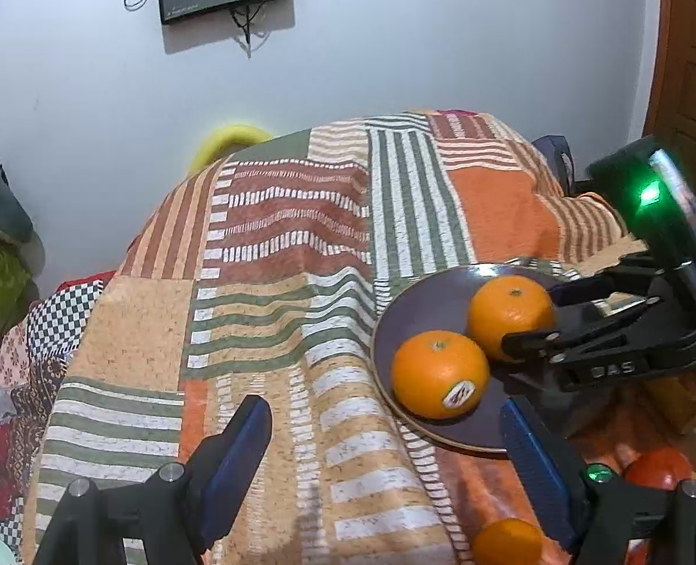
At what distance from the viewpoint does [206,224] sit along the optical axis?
0.371 m

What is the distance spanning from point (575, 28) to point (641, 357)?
1731 mm

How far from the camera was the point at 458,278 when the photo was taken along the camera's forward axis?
1.047 feet

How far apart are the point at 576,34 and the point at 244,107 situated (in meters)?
1.438

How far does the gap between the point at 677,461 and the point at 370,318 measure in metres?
0.257

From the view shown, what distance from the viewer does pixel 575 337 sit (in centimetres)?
15.9

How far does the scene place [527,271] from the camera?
0.993 ft

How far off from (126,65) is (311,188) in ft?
3.128

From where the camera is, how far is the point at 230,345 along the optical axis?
290 millimetres

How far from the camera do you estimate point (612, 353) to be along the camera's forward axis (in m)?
0.124

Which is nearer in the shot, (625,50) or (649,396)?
(649,396)

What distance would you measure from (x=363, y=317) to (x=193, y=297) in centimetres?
16.7

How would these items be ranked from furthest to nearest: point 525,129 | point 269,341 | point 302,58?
point 525,129 → point 302,58 → point 269,341

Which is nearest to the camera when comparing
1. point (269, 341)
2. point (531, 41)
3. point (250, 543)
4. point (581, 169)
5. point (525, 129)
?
point (250, 543)

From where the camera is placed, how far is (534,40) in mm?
1066

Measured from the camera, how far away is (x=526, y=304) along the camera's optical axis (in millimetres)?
223

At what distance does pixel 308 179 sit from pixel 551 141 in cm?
122.3

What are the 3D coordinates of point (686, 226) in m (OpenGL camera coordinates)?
(0.132, 0.026, -0.093)

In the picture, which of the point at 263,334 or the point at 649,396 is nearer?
the point at 649,396

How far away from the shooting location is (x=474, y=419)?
8.19 inches

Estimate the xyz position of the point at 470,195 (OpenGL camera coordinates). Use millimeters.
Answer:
(143, 105, -398)

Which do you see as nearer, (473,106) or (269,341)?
(269,341)

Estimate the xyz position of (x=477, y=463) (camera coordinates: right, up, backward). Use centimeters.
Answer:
(7.8, -11.1, -18.9)
